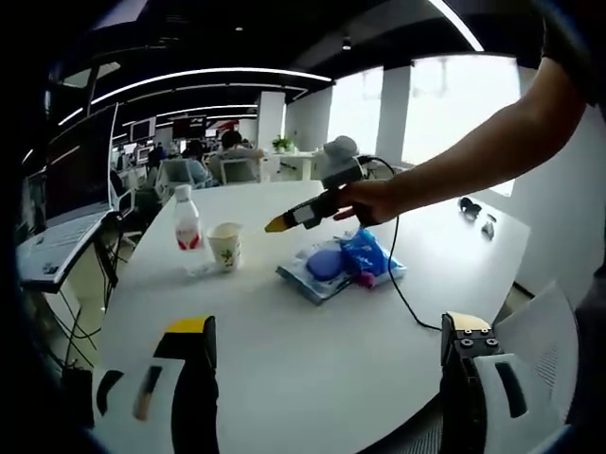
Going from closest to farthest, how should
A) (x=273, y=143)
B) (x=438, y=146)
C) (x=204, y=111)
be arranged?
(x=438, y=146), (x=273, y=143), (x=204, y=111)

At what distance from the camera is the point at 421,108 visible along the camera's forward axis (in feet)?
7.423

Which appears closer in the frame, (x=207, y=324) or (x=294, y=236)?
(x=207, y=324)

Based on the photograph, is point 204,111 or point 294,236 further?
point 204,111

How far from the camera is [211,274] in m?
0.351

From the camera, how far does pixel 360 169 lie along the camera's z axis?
27.8 centimetres

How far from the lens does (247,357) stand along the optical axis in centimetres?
21.1

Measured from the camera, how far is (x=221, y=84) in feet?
11.467

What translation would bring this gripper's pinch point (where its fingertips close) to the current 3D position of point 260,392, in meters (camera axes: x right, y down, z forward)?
(-0.069, 0.134, 0.046)

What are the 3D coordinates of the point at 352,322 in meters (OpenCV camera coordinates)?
(0.047, 0.138, 0.288)

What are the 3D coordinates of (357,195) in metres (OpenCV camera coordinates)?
(0.051, -0.055, 0.286)

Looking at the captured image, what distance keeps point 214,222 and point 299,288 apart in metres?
0.401

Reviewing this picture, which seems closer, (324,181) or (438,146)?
(324,181)

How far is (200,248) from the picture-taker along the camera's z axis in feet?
1.049

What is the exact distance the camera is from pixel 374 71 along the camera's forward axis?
2.811 meters

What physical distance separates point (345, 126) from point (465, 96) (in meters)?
2.711

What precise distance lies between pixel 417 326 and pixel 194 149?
242.7cm

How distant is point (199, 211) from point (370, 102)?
12.183ft

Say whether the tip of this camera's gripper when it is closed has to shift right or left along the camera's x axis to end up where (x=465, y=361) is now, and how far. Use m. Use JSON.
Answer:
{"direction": "right", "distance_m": 0.060}

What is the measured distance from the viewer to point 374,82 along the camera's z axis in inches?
114.50

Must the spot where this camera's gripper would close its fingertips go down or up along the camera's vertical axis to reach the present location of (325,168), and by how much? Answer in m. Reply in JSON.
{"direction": "up", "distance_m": 0.145}

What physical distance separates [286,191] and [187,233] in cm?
69.7

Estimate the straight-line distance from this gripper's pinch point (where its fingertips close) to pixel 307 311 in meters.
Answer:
0.193

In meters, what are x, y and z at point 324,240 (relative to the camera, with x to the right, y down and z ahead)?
(0.006, 0.020, 0.526)

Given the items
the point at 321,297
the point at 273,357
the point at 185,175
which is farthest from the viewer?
the point at 185,175

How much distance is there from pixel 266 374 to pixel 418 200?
29.7cm

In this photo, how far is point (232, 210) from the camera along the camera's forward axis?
67.4cm
